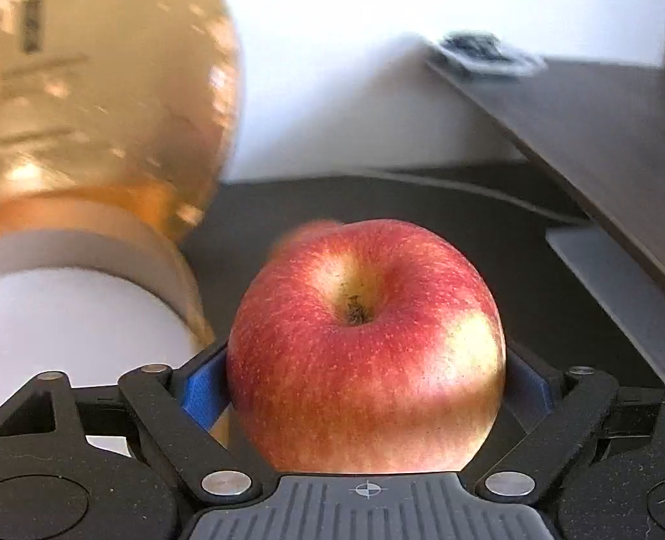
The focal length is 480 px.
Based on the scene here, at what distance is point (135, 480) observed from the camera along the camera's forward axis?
61mm

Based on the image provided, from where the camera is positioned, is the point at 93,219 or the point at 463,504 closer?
the point at 463,504

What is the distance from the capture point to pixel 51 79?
0.325m

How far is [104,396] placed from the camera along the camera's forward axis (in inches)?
3.37

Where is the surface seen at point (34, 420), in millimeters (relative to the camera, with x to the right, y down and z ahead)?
(-58, 30, 77)

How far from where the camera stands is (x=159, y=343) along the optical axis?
296 mm

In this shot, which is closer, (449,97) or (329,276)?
(329,276)

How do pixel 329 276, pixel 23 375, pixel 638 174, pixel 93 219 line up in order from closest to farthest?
pixel 329 276, pixel 638 174, pixel 23 375, pixel 93 219

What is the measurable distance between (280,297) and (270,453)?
0.037 m

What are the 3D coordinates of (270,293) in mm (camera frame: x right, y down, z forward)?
(-15, 6, 116)

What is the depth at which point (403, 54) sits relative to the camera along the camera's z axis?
0.444 metres

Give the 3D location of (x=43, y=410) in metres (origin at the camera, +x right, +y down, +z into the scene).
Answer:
(-0.057, 0.028, 0.079)

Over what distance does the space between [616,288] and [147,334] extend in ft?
1.155

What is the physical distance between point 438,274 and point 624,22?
53.3 cm

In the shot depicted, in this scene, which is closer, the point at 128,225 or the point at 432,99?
the point at 128,225

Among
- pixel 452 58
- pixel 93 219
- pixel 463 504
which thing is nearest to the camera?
pixel 463 504

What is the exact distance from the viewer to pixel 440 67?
0.395 meters

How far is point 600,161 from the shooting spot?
23.7cm

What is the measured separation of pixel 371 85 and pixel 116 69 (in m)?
0.253

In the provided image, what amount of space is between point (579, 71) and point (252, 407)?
0.462m

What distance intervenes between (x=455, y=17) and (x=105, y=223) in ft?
1.236

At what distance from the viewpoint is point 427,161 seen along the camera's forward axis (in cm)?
51.9

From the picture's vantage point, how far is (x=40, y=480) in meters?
0.057
